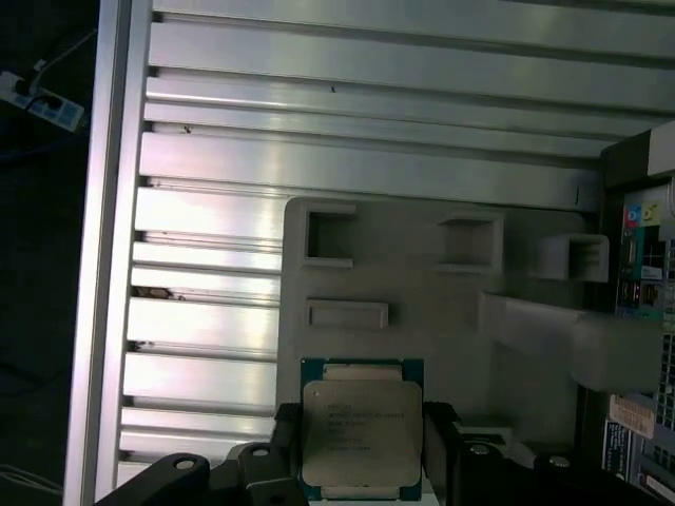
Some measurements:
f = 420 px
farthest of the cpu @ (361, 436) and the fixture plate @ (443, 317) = fixture plate
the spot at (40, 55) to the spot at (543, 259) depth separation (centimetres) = 82
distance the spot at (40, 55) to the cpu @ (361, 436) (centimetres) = 138
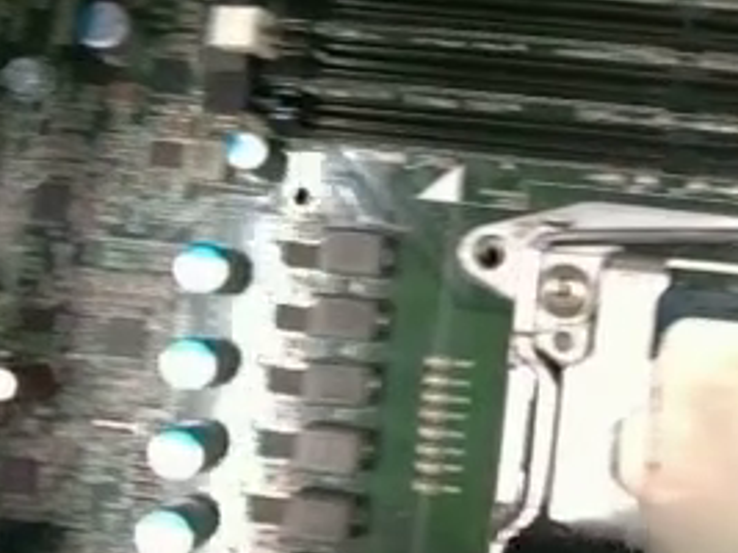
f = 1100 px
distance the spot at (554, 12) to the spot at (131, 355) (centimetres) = 9
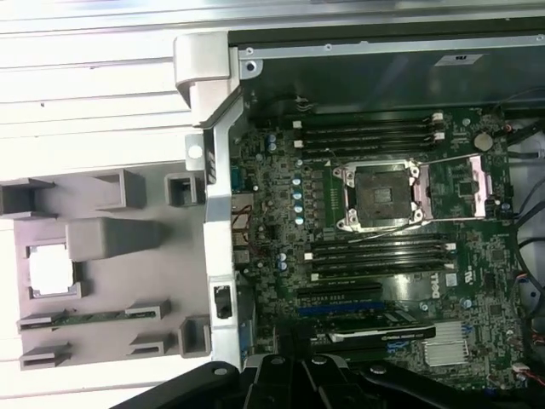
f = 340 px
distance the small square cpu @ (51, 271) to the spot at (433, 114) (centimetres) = 43
